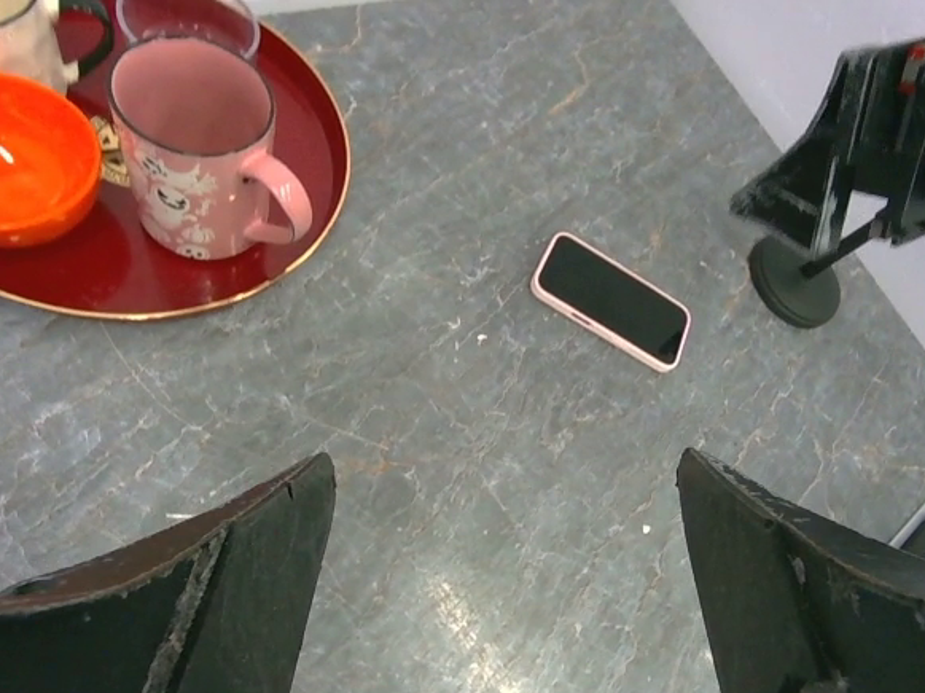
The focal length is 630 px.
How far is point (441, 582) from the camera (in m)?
0.429
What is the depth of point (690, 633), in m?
0.484
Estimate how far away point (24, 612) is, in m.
0.060
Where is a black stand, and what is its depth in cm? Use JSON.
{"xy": [798, 287], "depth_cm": 65.6}
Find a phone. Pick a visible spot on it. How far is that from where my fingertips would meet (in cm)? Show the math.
Where the fingertips would meet: pixel (505, 462), depth ≈ 14.9 cm
Phone: pixel (578, 282), depth ≈ 55.3 cm
Forward = object depth - fingertip depth = 55.3 - 14.9 = 40.4 cm
Right of the fingertips ≈ 6.0 cm
Down from the fingertips ≈ -10.9 cm
Distance = √(forward² + right² + down²) = √(40.4² + 6.0² + (-10.9)²) = 42.3 cm
